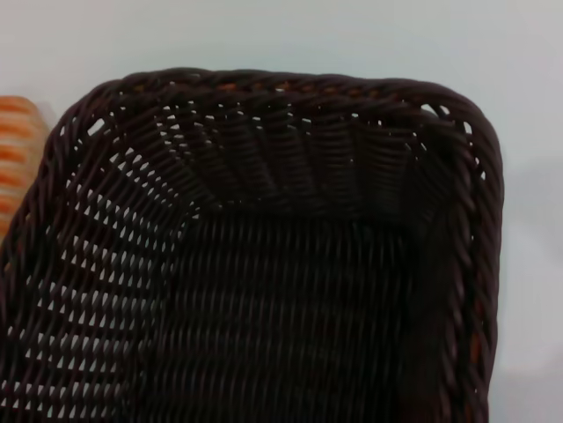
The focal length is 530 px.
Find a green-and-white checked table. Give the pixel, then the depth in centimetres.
can't see any green-and-white checked table
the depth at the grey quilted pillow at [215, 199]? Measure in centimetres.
not found
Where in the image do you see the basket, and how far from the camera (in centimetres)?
[264, 290], 28.1cm
